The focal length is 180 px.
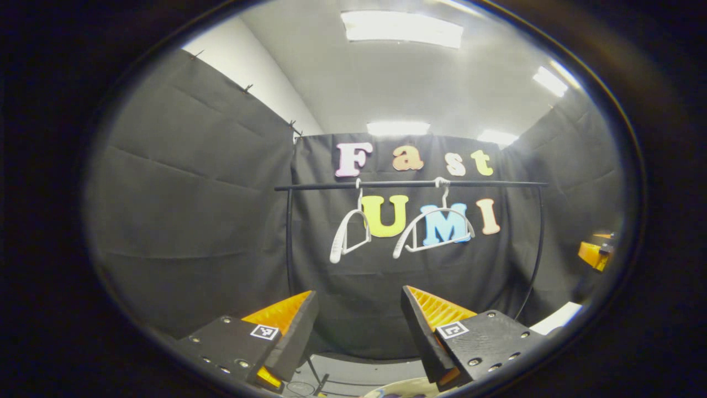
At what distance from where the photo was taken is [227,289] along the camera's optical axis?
0.56 m

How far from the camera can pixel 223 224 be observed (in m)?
0.66

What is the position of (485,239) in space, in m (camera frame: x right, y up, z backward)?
(0.977, -0.322, -1.019)

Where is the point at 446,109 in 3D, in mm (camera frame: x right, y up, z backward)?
(1467, 1652, -2172)

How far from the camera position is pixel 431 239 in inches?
42.15

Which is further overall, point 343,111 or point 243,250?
point 343,111

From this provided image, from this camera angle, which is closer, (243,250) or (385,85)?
(243,250)

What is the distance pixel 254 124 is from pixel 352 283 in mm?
1329

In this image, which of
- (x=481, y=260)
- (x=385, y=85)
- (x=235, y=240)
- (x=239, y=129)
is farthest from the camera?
(x=385, y=85)

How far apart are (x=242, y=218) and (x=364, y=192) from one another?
2.648 ft

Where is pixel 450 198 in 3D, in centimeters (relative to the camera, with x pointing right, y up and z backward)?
(70.8, 2.2, -115.6)

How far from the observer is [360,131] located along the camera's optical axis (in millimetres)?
3034

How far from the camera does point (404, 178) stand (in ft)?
4.08

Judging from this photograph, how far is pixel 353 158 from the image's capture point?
4.260 feet

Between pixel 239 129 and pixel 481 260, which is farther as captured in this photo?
pixel 481 260

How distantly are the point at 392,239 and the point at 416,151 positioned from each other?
796mm

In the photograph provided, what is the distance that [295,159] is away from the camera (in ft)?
4.19

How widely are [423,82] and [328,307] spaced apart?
9.320 feet

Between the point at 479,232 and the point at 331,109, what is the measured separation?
8.586ft

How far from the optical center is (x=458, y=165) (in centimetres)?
122.6

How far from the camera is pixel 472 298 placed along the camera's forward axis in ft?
2.93

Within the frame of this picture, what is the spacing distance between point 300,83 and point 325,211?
6.494ft

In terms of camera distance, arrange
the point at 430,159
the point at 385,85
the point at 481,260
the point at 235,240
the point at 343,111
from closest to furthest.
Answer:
the point at 235,240 < the point at 481,260 < the point at 430,159 < the point at 385,85 < the point at 343,111
